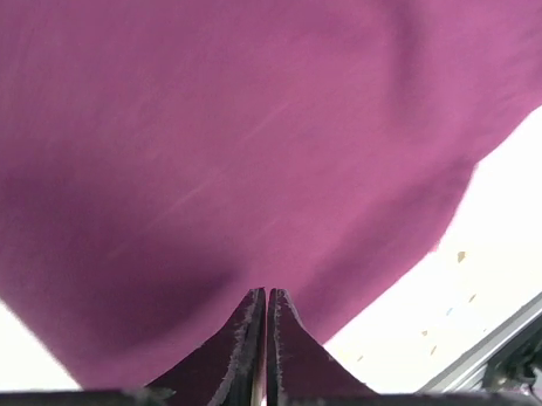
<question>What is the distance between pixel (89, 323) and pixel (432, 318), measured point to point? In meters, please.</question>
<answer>approximately 0.281 meters</answer>
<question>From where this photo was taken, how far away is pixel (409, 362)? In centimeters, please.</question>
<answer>approximately 36.2 centimeters</answer>
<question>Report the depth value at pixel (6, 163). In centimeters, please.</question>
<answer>approximately 11.9 centimeters</answer>
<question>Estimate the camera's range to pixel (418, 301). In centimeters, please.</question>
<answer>approximately 32.6 centimeters</answer>
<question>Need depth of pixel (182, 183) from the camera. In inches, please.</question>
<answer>approximately 5.8 inches</answer>
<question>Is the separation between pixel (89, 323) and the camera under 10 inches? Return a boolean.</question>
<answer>true</answer>
